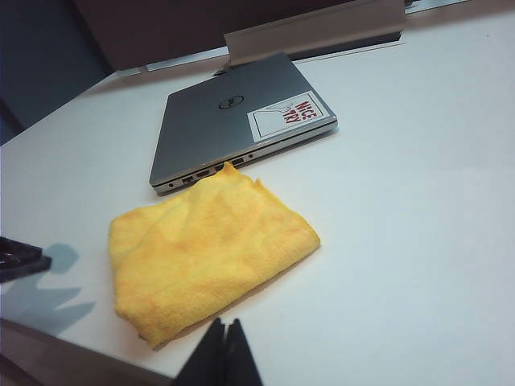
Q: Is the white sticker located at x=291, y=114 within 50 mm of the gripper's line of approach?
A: Nope.
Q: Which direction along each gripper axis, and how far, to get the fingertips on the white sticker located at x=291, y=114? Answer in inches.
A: Right 1.5 in / down 2.9 in / forward 14.7 in.
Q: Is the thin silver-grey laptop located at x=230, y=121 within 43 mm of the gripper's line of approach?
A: Nope.
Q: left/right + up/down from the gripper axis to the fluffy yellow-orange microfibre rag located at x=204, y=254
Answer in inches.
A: Left 1.6 in / down 4.6 in.
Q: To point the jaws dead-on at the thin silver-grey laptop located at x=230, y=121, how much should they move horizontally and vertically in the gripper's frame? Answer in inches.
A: Left 1.7 in / down 3.8 in.
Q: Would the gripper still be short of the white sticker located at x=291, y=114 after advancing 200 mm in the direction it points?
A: Yep.
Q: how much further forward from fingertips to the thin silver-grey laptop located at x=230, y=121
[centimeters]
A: 40.8 cm.
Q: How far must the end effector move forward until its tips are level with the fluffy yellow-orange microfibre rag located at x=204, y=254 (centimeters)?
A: 16.5 cm.
